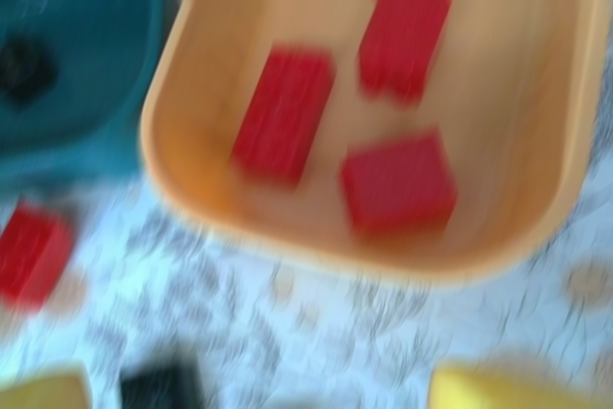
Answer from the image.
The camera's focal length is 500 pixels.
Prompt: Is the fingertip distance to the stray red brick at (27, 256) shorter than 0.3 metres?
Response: yep

